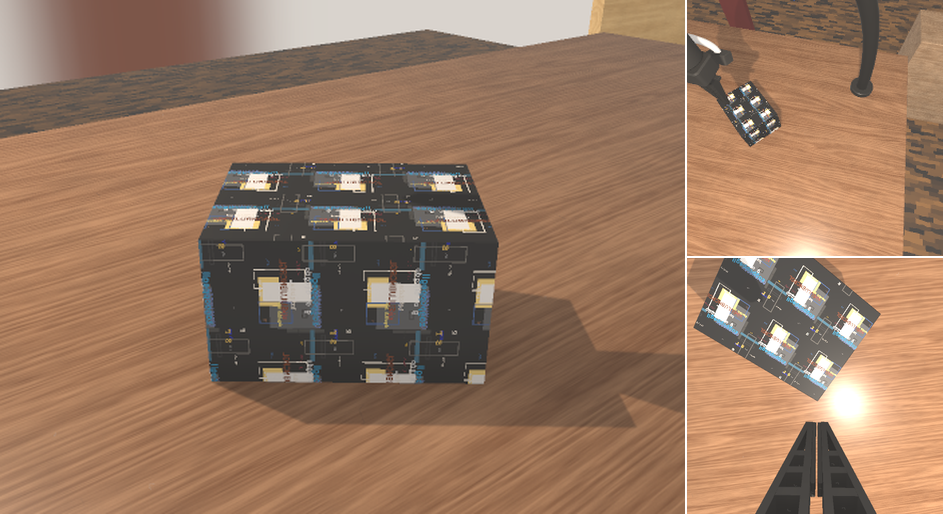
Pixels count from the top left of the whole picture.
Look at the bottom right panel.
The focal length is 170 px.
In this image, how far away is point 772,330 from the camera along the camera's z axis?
195 mm

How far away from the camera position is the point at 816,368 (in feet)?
0.700

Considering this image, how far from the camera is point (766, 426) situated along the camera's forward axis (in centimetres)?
34.6

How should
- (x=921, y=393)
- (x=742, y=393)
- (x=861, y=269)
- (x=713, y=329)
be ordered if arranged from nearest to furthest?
(x=713, y=329) → (x=861, y=269) → (x=742, y=393) → (x=921, y=393)

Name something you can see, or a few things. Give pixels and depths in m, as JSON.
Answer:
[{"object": "box", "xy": [786, 318], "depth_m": 0.192}]

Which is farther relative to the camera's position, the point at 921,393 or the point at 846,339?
the point at 921,393

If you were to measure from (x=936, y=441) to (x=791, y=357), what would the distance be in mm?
394

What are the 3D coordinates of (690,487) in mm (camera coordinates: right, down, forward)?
(-283, 231, 384)

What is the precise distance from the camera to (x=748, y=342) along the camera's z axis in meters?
0.198

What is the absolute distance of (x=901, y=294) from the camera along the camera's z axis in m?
0.282

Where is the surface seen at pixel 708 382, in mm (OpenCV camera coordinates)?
(-194, -5, 309)

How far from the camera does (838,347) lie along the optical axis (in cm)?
20.7

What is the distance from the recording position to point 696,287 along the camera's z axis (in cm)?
25.9

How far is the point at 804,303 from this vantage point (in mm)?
188

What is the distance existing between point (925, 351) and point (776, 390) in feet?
0.955

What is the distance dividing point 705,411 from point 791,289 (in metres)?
0.280

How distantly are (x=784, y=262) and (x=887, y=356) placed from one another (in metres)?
0.230

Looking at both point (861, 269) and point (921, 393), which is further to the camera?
point (921, 393)
